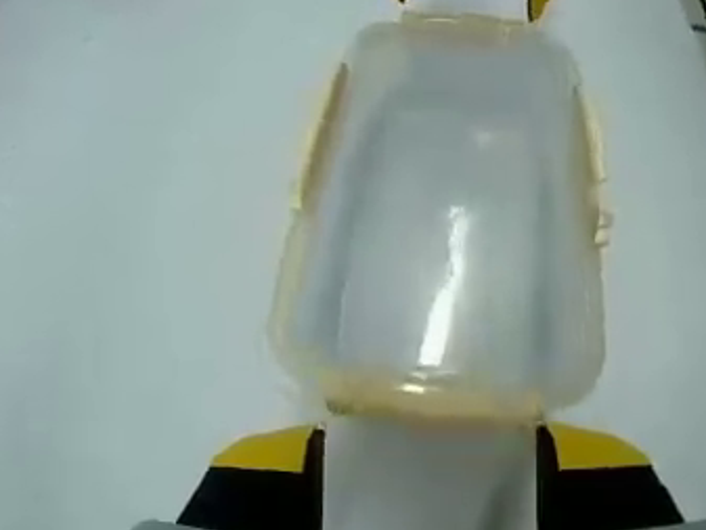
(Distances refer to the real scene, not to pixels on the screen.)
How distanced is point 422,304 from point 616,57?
0.842ft

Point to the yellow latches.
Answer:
(593,168)

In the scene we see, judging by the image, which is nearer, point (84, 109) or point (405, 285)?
point (405, 285)

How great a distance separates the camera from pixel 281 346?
0.209 m

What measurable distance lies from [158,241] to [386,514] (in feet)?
0.634

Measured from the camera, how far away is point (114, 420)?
0.211 meters

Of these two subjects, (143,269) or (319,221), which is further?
(143,269)

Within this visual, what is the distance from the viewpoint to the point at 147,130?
0.295 metres

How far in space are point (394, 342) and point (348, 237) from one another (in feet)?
0.178

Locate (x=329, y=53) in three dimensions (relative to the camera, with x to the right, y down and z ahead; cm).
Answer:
(-2.2, -15.2, 29.9)

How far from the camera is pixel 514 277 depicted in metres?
0.179

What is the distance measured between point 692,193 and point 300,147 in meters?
0.247

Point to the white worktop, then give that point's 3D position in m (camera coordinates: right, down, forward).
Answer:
(84,262), at (-0.180, 0.003, 0.256)

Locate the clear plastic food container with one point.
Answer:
(443, 221)

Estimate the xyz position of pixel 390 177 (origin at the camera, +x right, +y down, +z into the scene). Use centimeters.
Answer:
(1.8, -4.2, 21.1)

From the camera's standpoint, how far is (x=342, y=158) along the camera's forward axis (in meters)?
0.224

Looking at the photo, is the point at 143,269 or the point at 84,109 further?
the point at 84,109

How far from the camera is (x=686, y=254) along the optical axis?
0.198 metres

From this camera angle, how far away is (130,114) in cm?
30.7

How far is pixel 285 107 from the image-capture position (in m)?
0.281
